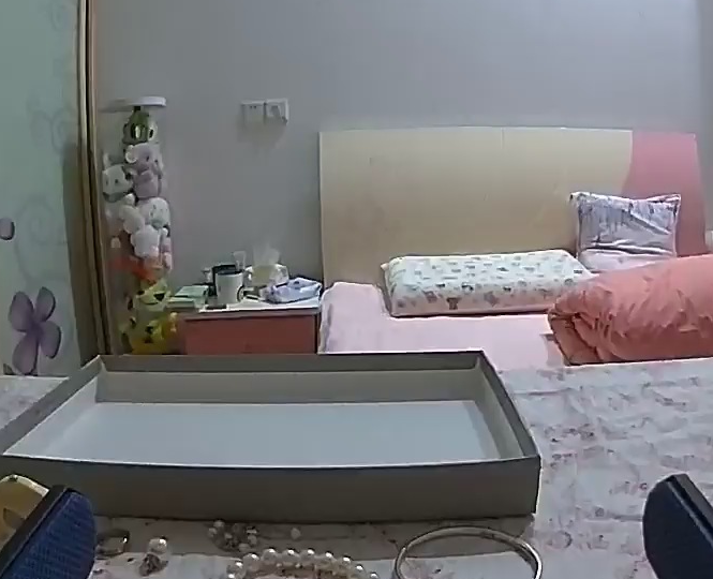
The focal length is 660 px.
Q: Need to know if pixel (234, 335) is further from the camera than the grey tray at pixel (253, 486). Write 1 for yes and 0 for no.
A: 1
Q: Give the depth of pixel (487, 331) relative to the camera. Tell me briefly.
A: Approximately 1.77m.
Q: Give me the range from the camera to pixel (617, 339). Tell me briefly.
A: Depth: 1.21m.
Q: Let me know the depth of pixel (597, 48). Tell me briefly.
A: The camera is 2.29m from pixel (597, 48).
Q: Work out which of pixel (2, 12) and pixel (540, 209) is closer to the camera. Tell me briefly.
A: Pixel (2, 12), I think.
